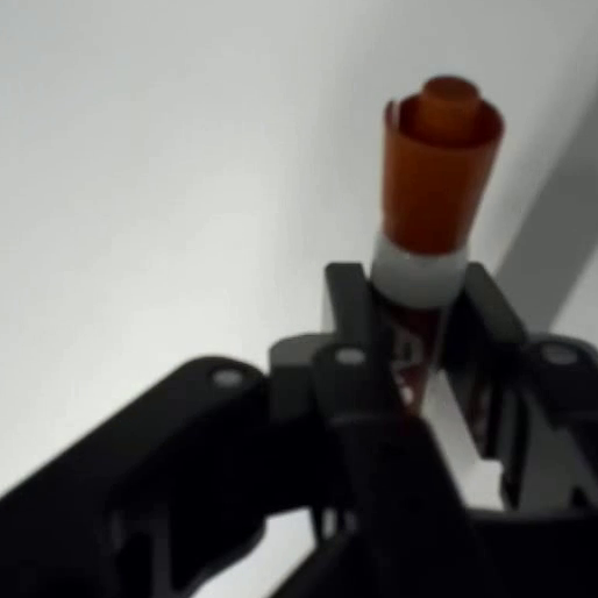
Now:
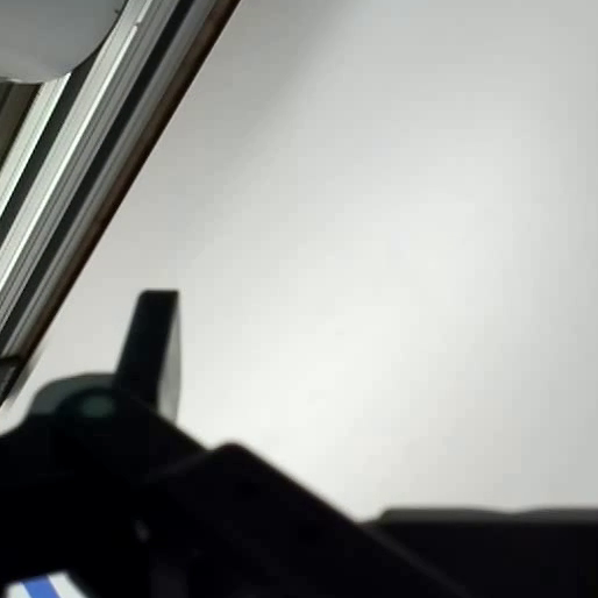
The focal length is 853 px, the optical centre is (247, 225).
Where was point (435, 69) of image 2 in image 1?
[88, 88]
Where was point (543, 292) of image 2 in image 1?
[278, 321]
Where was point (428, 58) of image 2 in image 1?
[77, 77]
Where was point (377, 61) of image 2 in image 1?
[18, 95]
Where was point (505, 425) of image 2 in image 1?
hidden
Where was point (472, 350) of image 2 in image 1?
hidden
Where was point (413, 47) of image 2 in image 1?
[56, 68]
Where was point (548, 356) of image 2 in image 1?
hidden
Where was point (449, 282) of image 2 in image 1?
[169, 340]
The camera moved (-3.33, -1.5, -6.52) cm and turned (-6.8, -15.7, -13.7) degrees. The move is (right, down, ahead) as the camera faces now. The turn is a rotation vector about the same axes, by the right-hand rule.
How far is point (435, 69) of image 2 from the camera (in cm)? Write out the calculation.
Match in image 1: (88, 88)
Lens distortion: small
Without the rotation = (88, 88) rotated by (6.8, 15.7, 13.7) degrees = (371, -23)
Disparity in y = -23 - 69 = -92 px
Pixels from centre = -23 - 225 = -248 px
Depth = (focal length * move down - pixels from centre * move ahead) / disparity = (853 * (-1.5) - (-248) * (-6.52)) / (-92) = (-1279.5 - 1616.96) / (-92) = -2896.46 / (-92) = 31.5 cm
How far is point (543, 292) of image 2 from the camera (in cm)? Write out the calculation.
Match in image 1: (278, 321)
Lens distortion: small
Without the rotation = (278, 321) rotated by (6.8, 15.7, 13.7) degrees = (505, 255)
Disparity in x = 505 - 543 = -38 px
Pixels from centre = 505 - 247 = 258 px
Depth = (focal length * move right - pixels from centre * move ahead) / disparity = (853 * (-3.33) - 258 * (-6.52)) / (-38) = (-2840.49 - (-1682.16)) / (-38) = -1158.33 / (-38) = 30.5 cm
